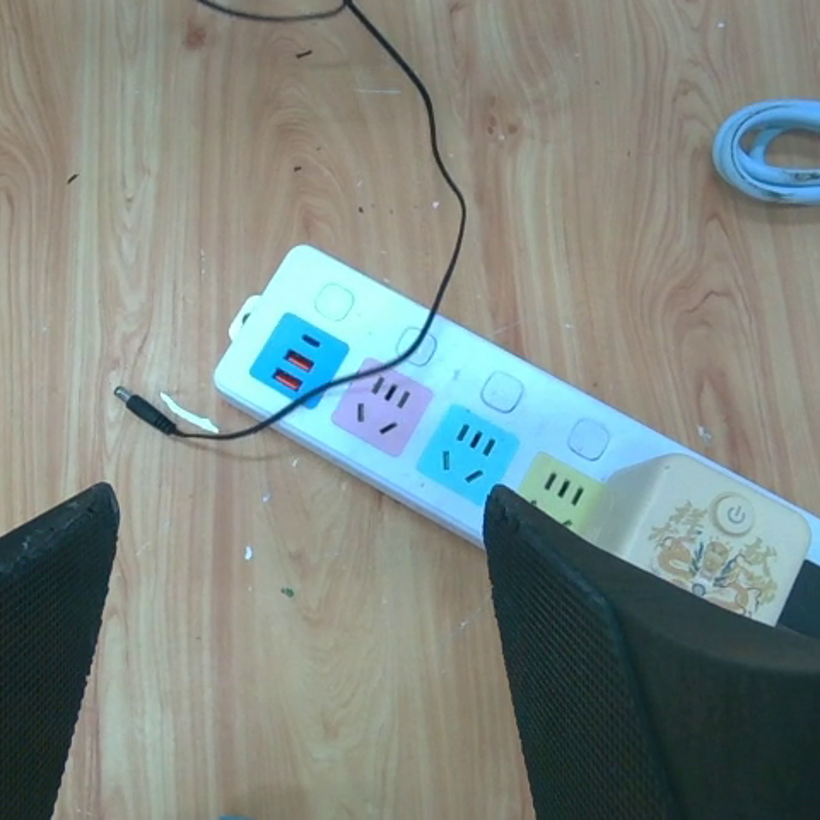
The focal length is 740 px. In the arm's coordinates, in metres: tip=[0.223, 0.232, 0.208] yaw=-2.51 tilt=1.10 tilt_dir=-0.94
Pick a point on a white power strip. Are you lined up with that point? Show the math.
White power strip: at (327, 323)
Where the gripper would land if it went straight down: (314, 546)
Error right in the image ~ 0.005 m
Error up in the image ~ 0.097 m
Image right, in the arm's axes = (cos(yaw), sin(yaw)) = (cos(-2.51), sin(-2.51)) = (-0.807, -0.590)
Image up, in the arm's axes = (-sin(yaw), cos(yaw)) = (0.590, -0.807)
Move = error right * image right + error up * image up = 0.005 * (-0.807, -0.590) + 0.097 * (0.590, -0.807) = (0.053, -0.081) m
Goal = tip + move = (0.223, 0.232) + (0.053, -0.081) = (0.276, 0.151) m
Length of the move = sqrt(0.053**2 + (-0.081)**2) = 0.097 m
Lined up (within 0.02 m)? 0.097 >= 0.02, so no
